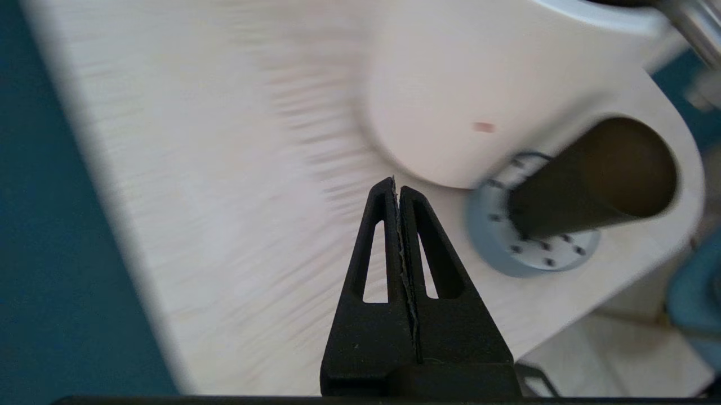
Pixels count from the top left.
Can you estimate how wide the cup actually is? 6.9 cm.
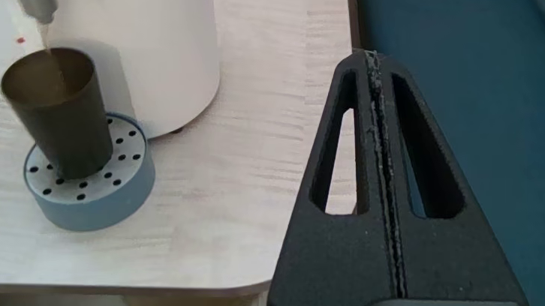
Can you estimate how wide the dark cup actually is? 7.0 cm.
